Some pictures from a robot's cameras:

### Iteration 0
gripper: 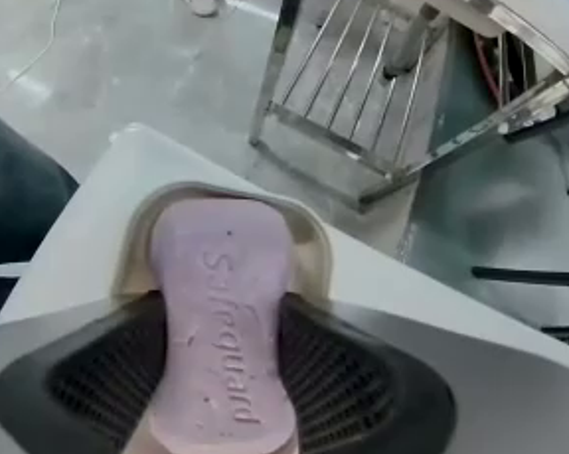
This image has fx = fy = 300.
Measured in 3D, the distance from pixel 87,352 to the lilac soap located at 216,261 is 1.9 in.
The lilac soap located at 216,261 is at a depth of 4.0 in.
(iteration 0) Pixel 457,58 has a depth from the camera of 30.6 in.

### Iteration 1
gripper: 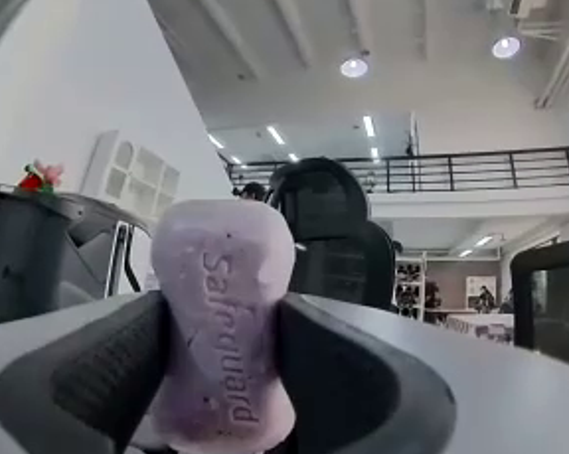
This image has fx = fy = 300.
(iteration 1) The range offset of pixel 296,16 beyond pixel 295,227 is 164.4 in.
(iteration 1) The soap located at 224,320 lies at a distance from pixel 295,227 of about 21.1 in.
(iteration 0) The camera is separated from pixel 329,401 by 3.7 in.
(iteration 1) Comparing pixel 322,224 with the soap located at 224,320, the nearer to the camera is the soap located at 224,320.
